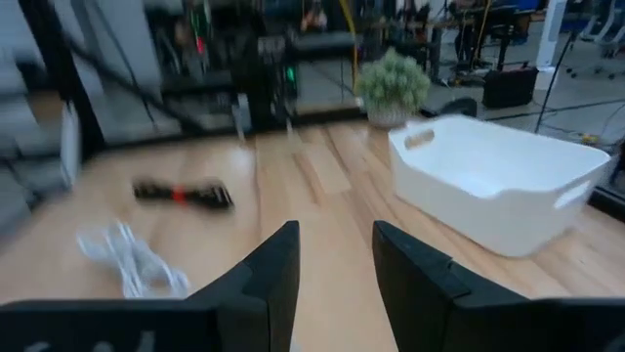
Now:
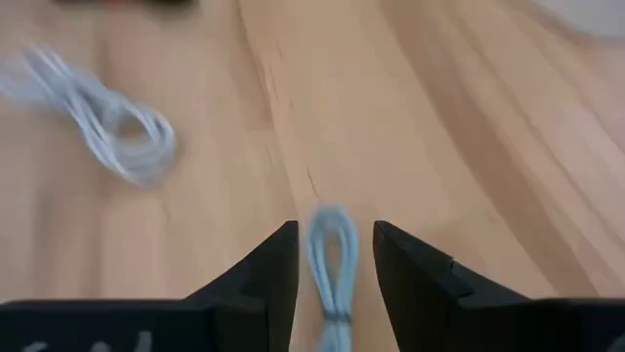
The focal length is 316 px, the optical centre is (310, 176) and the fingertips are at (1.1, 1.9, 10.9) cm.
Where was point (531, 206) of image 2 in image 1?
out of view
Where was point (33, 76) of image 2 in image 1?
[106, 241]
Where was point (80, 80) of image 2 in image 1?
[137, 244]
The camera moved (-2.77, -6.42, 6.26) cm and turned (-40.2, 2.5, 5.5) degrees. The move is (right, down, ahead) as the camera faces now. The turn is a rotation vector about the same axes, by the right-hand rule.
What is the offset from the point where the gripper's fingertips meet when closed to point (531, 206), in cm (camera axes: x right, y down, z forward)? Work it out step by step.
Same point in image 1: out of view, so can't triangulate
Depth ≈ 18.4 cm
Right of the camera = (x - centre x) · depth / focal length = (531 - 310) · 18.4 / 316 = 12.9 cm
Down from the camera = (y - centre y) · depth / focal length = (206 - 176) · 18.4 / 316 = 1.7 cm
Offset = (right, down, depth) - fingertips = (12.9, 1.7, 18.4) - (1.1, 1.9, 10.9) = (11.8, -0.2, 7.5) cm
Would closing now pinch that exact spot? no
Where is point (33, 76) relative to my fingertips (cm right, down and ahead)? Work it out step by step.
Same point in image 1: (106, 241)
Lens distortion: small
Without the rotation = (106, 241) rotated by (40.2, -2.5, -5.5) degrees = (62, 27)
Shift in y = 27 - 76 = -49 px
Pixels from centre = 27 - 176 = -149 px
Depth = (focal length · move down - pixels from centre · move ahead) / shift = (316 · (-6.42) - (-149) · 6.26) / (-49) = (-2028.72 - (-932.74)) / (-49) = -1095.98 / (-49) = 22.4 cm
Right of the camera ≈ -19.9 cm
Down from the camera ≈ -7.2 cm
Offset = (right, down, depth) - fingertips = (-19.9, -7.2, 22.4) - (1.1, 1.9, 10.9) = (-21.0, -9.1, 11.5) cm
Would closing now pinch that exact spot? no
